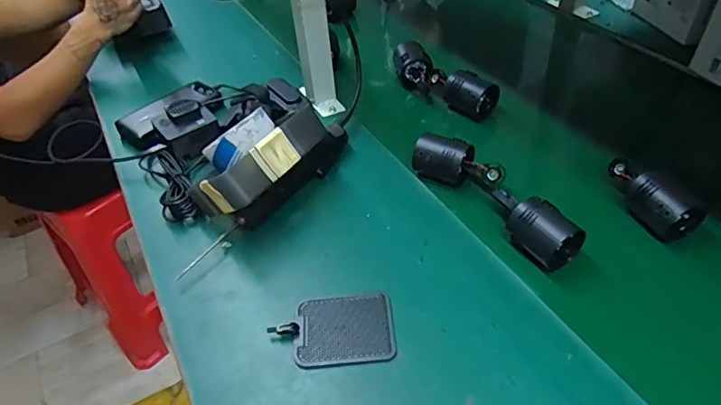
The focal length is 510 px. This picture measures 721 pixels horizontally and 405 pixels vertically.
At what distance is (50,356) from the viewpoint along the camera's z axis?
1399 millimetres

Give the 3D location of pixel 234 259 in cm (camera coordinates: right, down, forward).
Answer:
(-14.7, 6.7, 59.3)

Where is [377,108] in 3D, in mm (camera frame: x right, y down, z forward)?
(29, -162, 875)

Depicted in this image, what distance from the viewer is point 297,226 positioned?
24.72 inches

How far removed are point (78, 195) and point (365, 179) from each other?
0.704 meters

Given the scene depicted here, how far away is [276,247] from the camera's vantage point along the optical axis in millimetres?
604

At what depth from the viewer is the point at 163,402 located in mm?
1277

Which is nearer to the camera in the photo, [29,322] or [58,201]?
[58,201]

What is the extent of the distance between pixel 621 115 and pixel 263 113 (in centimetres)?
76.1

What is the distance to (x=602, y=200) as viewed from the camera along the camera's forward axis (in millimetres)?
1057

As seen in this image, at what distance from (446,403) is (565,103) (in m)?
0.866

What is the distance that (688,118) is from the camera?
2.965 ft

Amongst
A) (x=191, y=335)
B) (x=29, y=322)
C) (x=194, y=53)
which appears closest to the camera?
(x=191, y=335)

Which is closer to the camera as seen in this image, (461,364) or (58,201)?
(461,364)

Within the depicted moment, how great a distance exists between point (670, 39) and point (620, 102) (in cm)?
14.5

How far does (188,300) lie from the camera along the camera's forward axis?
557mm

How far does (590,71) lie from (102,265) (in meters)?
1.179

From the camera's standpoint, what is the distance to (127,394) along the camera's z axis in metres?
1.316

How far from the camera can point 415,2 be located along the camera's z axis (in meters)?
2.064

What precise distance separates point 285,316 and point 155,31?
29.19 inches

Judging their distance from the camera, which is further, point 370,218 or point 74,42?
point 74,42

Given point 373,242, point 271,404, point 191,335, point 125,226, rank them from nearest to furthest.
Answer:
point 271,404, point 191,335, point 373,242, point 125,226

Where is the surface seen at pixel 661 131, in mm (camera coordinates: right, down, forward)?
(565, -133, 956)
